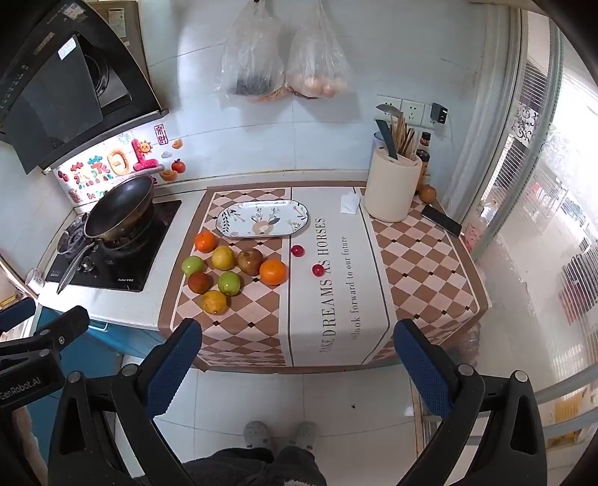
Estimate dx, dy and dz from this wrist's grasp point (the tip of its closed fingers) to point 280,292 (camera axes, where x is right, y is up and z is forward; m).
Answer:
(-0.041, -0.053, 0.407)

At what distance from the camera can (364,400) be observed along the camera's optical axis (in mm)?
986

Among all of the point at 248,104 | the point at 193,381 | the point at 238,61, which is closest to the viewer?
the point at 238,61

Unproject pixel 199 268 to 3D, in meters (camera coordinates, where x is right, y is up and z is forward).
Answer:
(-0.250, -0.037, 0.550)

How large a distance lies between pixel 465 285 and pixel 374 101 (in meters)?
0.62

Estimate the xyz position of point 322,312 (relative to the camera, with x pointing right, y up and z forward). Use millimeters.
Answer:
(55, -130, 501)

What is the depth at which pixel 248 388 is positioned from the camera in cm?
105.0

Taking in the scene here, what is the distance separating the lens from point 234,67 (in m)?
0.41

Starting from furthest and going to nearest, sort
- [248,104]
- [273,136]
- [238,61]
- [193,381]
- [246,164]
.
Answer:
[193,381]
[246,164]
[273,136]
[248,104]
[238,61]

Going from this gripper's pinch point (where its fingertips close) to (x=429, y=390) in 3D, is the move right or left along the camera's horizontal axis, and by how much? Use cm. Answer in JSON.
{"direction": "right", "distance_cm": 4.9}

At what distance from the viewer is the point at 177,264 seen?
594 millimetres

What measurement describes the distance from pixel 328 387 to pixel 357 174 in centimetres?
101.4

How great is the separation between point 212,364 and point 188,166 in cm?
71.9

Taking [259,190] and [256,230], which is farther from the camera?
[259,190]

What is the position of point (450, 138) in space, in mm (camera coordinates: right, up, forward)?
(574, 432, 646)

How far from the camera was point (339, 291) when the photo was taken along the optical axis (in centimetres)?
53.2

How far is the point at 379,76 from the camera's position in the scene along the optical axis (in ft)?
1.69

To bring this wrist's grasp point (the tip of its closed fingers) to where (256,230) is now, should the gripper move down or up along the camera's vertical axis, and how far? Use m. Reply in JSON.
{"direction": "up", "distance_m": 0.103}

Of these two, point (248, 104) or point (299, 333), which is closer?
point (299, 333)

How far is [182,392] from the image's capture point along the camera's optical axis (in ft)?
3.34

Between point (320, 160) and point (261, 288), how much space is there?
0.50 m

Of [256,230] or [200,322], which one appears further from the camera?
[256,230]

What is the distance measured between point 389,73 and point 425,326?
2.390 feet

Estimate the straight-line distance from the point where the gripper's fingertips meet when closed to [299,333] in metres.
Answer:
0.37

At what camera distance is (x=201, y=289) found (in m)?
0.52

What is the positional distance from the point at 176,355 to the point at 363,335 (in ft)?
1.56

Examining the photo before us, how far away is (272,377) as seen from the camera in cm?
109.1
